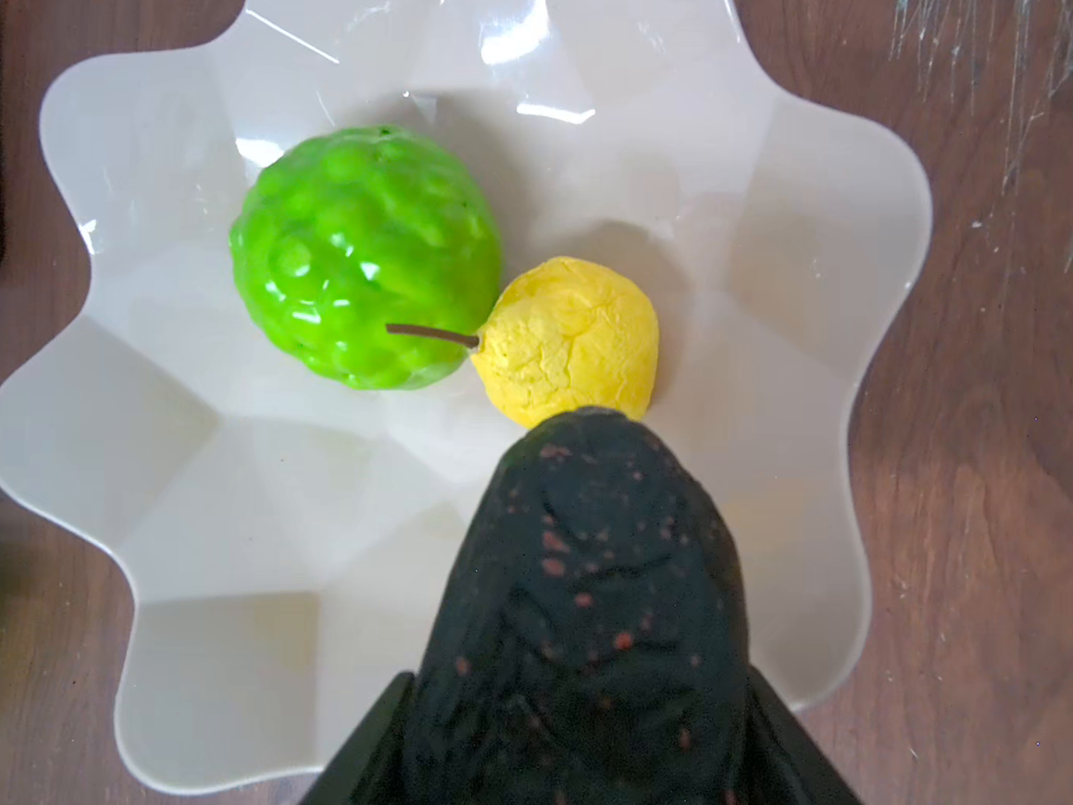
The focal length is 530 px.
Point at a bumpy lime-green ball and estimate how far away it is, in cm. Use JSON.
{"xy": [362, 235], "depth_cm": 12.7}
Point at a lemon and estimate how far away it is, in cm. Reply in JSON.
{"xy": [569, 336], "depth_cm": 13.8}
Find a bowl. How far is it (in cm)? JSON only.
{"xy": [273, 495], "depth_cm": 18.4}
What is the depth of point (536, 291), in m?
0.143
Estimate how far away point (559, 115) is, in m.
0.170
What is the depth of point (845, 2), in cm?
18.3
